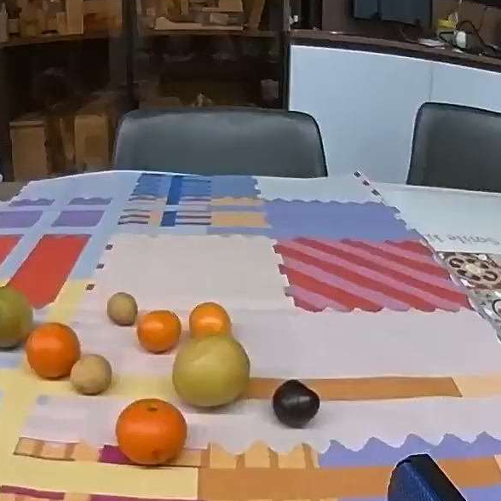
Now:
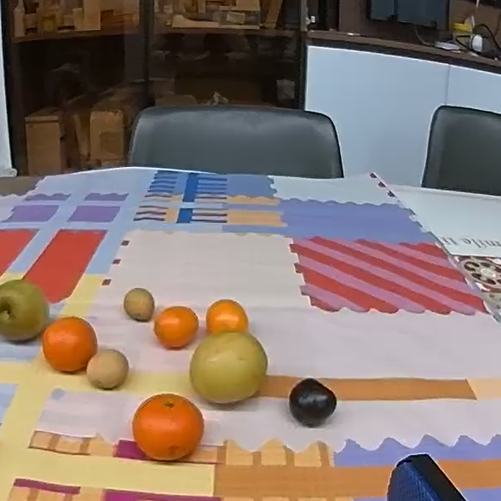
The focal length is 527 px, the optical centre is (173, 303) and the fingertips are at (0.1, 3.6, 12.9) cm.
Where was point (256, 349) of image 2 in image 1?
[238, 352]
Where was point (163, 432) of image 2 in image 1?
[147, 436]
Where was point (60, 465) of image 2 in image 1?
[44, 471]
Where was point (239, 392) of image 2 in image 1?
[223, 395]
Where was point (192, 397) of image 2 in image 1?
[174, 401]
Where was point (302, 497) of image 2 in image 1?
[286, 499]
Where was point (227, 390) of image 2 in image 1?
[210, 393]
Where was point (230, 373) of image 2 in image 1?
[213, 376]
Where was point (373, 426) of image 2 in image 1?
[357, 426]
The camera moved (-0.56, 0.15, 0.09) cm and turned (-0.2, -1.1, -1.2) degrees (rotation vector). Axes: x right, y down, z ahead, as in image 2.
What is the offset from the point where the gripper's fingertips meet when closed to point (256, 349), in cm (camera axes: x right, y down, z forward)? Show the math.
Match in image 1: (238, 352)
Lens distortion: too large to triangulate
Estimated depth ~ 33.0 cm
Right of the camera = (x - centre x) * depth / focal length = (256 - 173) * 33.0 / 527 = 5.2 cm
Down from the camera = (y - centre y) * depth / focal length = (349 - 303) * 33.0 / 527 = 2.9 cm
From the fingertips = (right, down, depth) - fingertips = (5.2, 2.9, 33.0) - (0.1, 3.6, 12.9) = (5.1, -0.7, 20.1) cm
Between the fingers? no
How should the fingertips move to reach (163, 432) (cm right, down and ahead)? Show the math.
Match in image 1: (147, 436)
Lens distortion: small
Corrected for the turn = (147, 436) rotated by (0.2, 1.1, 1.2) degrees = (154, 433)
Disparity in x = 154 - 163 = -9 px, too small to triangulate
Estimated depth ~ 28.8 cm
Right of the camera ~ -0.6 cm
Down from the camera ~ 7.2 cm
From the fingertips = (right, down, depth) - fingertips = (-0.6, 7.2, 28.8) - (0.1, 3.6, 12.9) = (-0.7, 3.6, 15.9) cm
Between the fingers? no
